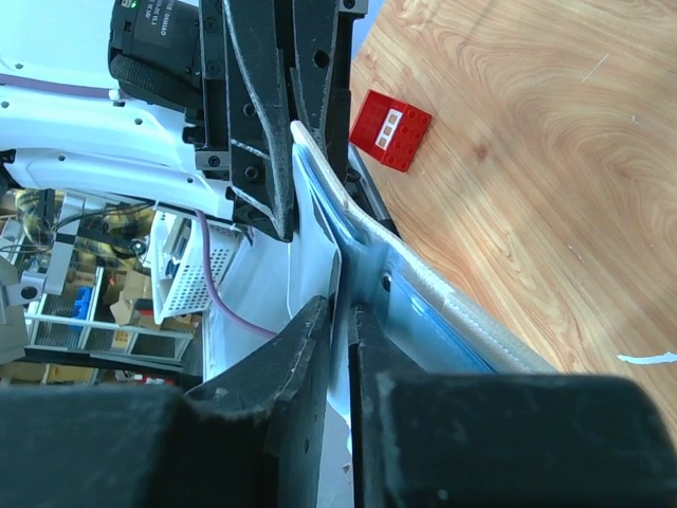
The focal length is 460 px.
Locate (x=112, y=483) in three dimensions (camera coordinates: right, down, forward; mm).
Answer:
(-15, 15, 30)

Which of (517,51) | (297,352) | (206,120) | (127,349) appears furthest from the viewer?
(127,349)

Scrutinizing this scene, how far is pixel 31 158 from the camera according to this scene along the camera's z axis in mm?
394

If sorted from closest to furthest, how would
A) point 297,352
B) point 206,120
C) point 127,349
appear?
point 297,352, point 206,120, point 127,349

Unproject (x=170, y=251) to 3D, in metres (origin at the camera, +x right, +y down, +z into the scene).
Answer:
(-0.334, -0.005, 0.919)

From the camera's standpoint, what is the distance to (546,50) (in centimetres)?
34.2

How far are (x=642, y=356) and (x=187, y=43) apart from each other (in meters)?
0.310

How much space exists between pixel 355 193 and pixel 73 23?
441 mm

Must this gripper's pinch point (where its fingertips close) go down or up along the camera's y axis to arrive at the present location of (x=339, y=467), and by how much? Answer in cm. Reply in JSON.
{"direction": "down", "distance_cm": 19.5}

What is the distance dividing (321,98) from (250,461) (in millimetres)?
162

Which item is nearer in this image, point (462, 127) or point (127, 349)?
point (462, 127)

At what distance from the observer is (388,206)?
48.7 cm

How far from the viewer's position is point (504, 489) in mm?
29

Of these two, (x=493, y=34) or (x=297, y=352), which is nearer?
(x=297, y=352)

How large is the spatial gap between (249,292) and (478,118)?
1.755 feet

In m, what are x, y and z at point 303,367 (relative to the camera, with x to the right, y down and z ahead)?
(-0.007, 0.022, 0.089)

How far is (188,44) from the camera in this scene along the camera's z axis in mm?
266

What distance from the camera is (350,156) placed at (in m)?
0.588

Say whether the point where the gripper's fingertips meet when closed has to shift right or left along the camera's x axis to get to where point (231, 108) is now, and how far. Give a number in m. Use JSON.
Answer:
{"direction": "left", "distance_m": 0.049}

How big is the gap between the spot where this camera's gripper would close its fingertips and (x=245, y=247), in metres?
0.756

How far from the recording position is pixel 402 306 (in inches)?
4.67

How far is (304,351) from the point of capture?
0.318 feet

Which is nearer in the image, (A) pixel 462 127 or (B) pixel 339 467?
(A) pixel 462 127

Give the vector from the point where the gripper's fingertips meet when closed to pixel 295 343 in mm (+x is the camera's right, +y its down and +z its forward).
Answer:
(-9, 3, -48)

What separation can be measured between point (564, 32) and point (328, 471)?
0.450 meters

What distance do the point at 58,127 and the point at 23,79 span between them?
0.038 m

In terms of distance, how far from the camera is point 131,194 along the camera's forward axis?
0.437 m
